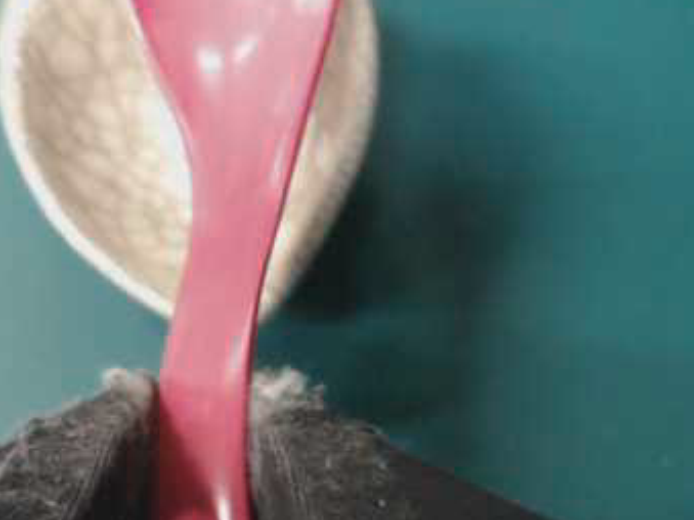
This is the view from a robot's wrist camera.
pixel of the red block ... Red block not visible.
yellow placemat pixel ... Not in view.
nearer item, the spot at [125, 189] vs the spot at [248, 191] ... The spot at [248, 191].
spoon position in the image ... [222, 152]
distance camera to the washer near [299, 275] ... Not in this picture.
